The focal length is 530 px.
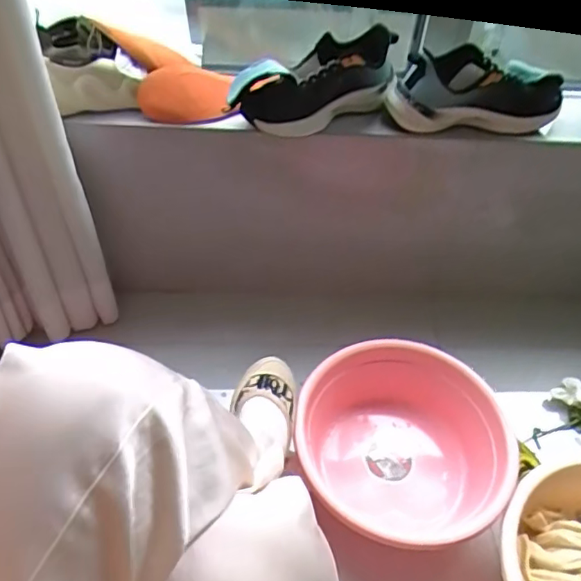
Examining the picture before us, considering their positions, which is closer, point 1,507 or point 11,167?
point 1,507

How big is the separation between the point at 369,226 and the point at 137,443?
821mm

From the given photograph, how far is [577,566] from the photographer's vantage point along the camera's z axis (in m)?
0.67

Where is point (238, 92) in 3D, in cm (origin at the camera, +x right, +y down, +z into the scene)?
(-7.6, -29.3, 78.4)

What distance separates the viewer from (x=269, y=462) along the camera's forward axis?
0.38 m

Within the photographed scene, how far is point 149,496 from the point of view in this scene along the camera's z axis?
10.29 inches

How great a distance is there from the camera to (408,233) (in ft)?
3.56

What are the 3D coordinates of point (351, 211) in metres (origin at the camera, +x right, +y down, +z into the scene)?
(0.113, -0.146, 0.975)

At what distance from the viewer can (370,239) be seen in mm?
1042

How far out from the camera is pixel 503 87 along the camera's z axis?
813 mm

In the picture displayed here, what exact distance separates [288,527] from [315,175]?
68.1 cm

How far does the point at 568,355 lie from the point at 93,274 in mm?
940

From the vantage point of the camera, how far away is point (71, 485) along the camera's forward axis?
0.23 metres

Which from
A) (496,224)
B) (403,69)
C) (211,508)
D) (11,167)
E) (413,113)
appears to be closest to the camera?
(211,508)

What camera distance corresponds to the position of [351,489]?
2.726 ft

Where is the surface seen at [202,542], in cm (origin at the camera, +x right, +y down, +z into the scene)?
(-4.7, 13.4, 28.2)

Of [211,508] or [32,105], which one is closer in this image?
[211,508]

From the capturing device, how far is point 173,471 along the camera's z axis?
263 millimetres

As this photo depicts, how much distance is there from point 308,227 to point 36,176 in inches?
18.50

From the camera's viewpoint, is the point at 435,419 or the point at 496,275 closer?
the point at 435,419

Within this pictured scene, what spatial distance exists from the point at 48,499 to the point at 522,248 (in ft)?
3.97

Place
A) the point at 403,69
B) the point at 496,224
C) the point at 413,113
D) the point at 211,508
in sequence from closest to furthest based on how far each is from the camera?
the point at 211,508
the point at 413,113
the point at 403,69
the point at 496,224

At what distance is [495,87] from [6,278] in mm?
826
